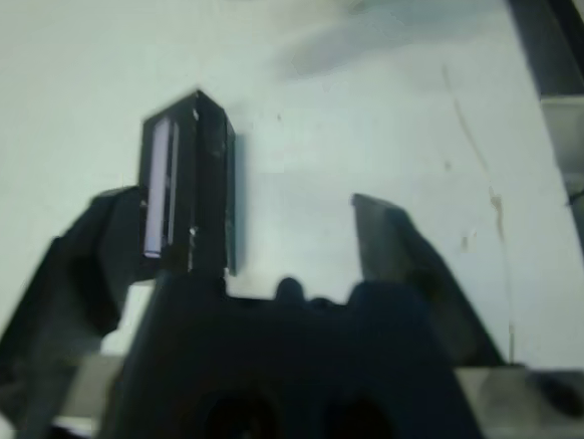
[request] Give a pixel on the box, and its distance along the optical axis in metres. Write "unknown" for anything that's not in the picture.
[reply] 189,180, 0.18m
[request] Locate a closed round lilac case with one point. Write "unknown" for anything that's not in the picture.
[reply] unknown
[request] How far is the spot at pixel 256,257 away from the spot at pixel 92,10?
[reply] 0.31m
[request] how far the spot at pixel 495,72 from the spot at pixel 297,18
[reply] 0.16m
